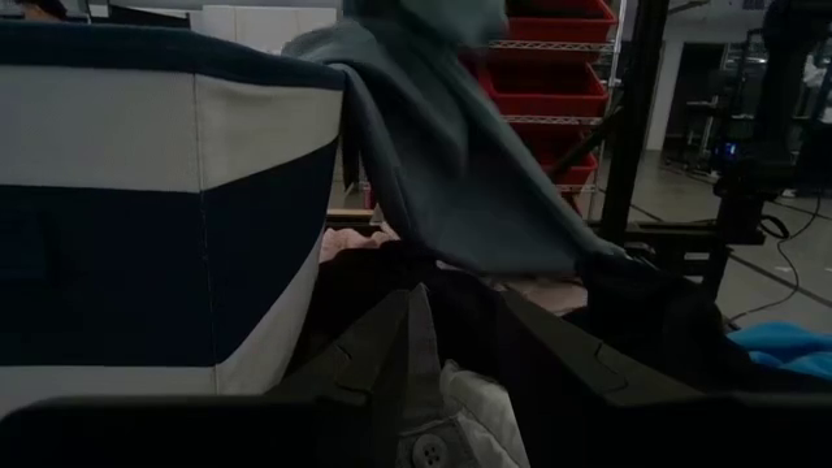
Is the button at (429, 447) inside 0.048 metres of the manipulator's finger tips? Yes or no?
No
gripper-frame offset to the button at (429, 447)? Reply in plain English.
In the end effector's own frame, reaching the button at (429, 447) takes a move of 0.006 metres left, 0.092 metres down and 0.043 metres forward.
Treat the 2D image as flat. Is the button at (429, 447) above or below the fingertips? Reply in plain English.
The button at (429, 447) appears below the fingertips in the 2D image.
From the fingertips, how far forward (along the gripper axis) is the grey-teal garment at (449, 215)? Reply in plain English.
The remaining forward travel before the fingers are even with the grey-teal garment at (449, 215) is 0.182 metres.
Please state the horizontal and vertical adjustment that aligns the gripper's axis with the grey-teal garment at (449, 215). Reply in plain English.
The alignment correction needed for the grey-teal garment at (449, 215) in the gripper frame is 0.010 metres right and 0.029 metres down.
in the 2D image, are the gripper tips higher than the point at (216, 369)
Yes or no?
Yes.
